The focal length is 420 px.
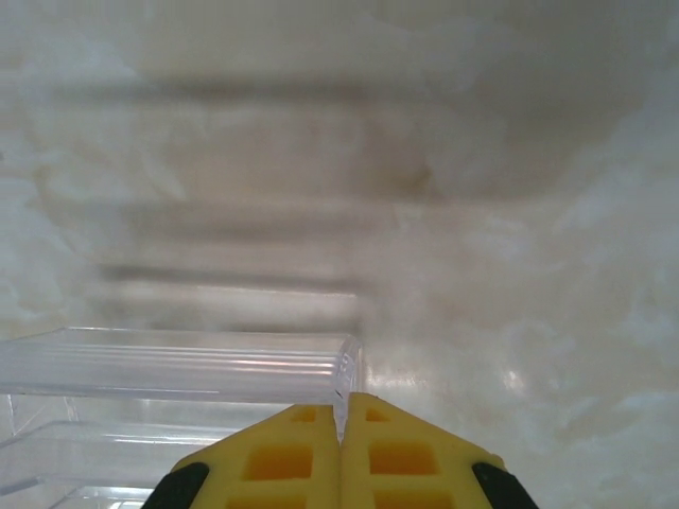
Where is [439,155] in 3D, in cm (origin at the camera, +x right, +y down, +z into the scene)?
(3.2, -3.4, 13.5)

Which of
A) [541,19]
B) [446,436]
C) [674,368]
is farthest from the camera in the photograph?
[674,368]

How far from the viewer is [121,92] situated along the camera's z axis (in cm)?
13.9

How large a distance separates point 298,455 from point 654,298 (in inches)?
5.34

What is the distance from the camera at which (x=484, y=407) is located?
0.524 ft

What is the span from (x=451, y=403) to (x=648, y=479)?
83mm

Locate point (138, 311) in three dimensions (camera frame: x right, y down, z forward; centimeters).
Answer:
(-7.9, 2.0, 16.3)

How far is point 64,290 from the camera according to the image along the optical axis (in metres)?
0.163

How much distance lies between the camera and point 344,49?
12.8 cm

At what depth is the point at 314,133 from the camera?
0.137 metres

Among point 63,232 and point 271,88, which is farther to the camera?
point 63,232

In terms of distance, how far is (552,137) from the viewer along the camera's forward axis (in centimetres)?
13.0

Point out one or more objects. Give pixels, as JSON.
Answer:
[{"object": "clear stand", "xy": [180, 366]}]

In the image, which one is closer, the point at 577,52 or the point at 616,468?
the point at 577,52

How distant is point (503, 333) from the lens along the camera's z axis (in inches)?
5.91

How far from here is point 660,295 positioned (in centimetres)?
14.0

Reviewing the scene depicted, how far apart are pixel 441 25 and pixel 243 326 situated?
122 mm

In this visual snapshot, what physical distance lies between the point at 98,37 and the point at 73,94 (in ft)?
0.069
